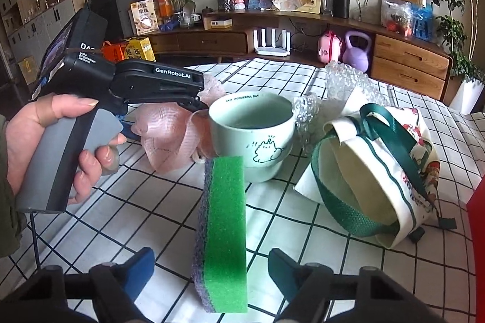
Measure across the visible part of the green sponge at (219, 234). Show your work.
Physical size: about 3.0 cm
Endpoints: (196, 235), (245, 234)
Size in the image = sqrt((245 - 196)^2 + (235 - 234)^2) = 49 px
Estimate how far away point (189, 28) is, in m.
1.700
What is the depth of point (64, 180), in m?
0.182
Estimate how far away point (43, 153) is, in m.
0.169
